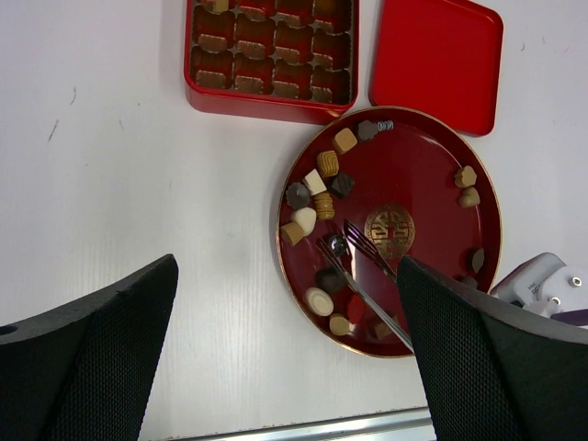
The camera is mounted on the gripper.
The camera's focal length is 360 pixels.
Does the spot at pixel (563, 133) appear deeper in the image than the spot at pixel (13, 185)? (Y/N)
Y
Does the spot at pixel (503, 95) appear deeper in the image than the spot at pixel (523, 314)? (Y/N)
Y
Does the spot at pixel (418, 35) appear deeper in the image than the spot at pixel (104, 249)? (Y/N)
Y
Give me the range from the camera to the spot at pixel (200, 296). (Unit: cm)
39.6 cm
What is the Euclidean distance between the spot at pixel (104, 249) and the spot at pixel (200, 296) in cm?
11.1 cm
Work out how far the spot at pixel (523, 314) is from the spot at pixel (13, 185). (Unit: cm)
43.4 cm
